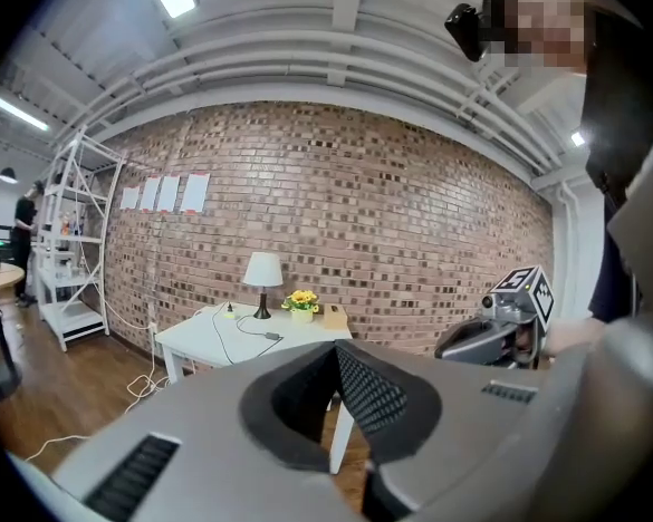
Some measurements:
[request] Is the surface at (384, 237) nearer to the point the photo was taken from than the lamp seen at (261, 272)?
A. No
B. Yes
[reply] A
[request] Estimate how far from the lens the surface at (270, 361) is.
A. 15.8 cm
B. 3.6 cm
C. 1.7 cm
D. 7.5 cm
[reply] D
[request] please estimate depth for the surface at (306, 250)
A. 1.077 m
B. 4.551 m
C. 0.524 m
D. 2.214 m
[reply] A
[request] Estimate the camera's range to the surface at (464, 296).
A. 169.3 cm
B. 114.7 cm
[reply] B
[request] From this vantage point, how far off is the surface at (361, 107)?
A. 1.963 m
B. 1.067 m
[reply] B
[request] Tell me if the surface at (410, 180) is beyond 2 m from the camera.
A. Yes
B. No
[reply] B
